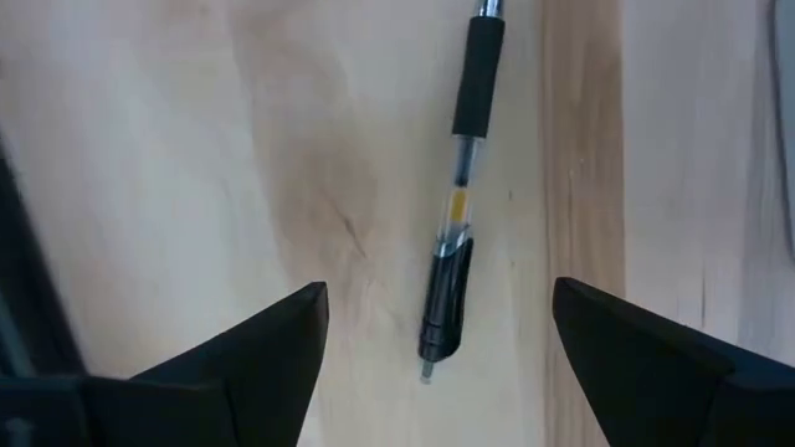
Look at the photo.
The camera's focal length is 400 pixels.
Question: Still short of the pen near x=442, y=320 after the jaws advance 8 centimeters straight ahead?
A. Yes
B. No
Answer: B. No

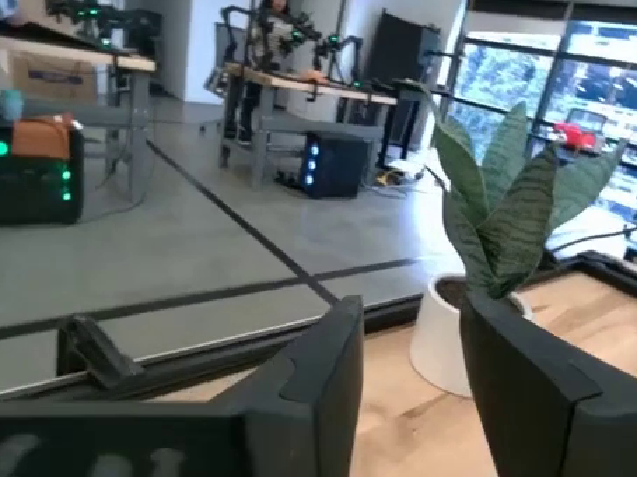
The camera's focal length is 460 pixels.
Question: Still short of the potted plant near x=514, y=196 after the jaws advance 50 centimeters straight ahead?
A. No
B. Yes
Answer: A. No

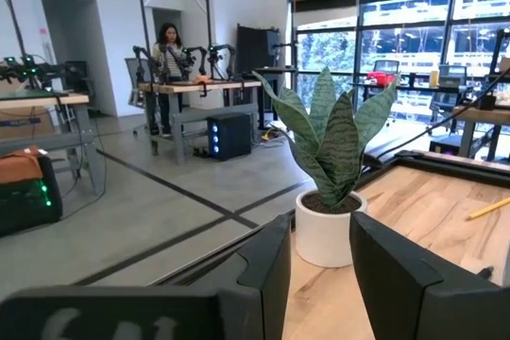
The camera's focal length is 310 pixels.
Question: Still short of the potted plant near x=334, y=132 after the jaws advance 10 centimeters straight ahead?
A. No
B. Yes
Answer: B. Yes

